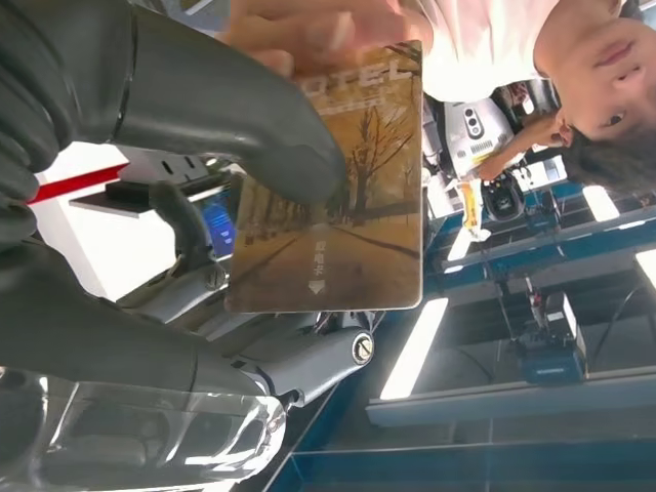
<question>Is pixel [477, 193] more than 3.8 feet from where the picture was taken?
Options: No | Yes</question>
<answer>Yes</answer>
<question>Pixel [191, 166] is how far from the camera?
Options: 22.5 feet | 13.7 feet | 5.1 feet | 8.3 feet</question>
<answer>5.1 feet</answer>
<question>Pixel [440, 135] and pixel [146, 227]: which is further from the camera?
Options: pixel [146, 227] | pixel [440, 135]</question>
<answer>pixel [146, 227]</answer>
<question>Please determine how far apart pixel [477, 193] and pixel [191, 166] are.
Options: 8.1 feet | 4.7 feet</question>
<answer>4.7 feet</answer>
